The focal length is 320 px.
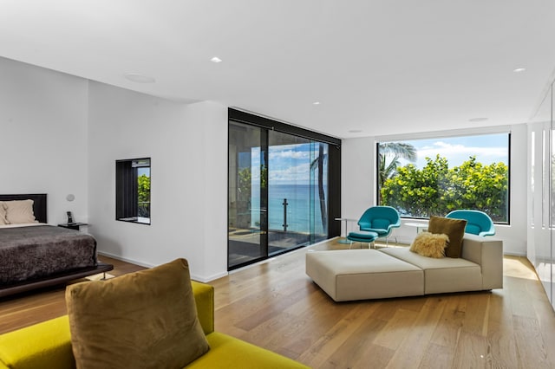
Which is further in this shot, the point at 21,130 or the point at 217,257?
the point at 21,130

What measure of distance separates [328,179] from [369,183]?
933 millimetres

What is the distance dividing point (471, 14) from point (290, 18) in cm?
116

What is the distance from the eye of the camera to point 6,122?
17.5 feet

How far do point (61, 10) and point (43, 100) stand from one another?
477 cm

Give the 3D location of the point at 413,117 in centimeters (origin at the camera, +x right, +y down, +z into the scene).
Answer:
(218, -108, 518)

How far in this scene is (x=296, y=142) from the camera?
242 inches

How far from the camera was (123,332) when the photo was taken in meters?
1.32

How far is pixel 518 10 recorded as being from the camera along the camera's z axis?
6.66 ft

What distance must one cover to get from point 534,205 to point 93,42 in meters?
5.70

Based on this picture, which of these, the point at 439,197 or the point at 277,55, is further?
the point at 439,197

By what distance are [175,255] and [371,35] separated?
371cm

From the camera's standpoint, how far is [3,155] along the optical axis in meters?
5.29

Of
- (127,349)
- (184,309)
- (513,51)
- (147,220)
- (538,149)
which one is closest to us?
(127,349)

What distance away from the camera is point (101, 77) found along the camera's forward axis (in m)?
3.26

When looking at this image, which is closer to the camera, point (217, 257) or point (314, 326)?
point (314, 326)

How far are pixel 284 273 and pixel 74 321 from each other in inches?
137

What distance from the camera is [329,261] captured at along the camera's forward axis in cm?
390

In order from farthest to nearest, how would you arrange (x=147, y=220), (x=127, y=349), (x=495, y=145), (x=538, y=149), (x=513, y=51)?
(x=495, y=145), (x=147, y=220), (x=538, y=149), (x=513, y=51), (x=127, y=349)

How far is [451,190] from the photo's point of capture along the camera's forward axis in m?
6.64

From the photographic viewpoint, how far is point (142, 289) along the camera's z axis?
1.44m

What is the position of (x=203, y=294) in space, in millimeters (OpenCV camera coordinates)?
(-422, 625, 1838)

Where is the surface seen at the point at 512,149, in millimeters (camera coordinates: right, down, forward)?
(4238, -632, 5809)
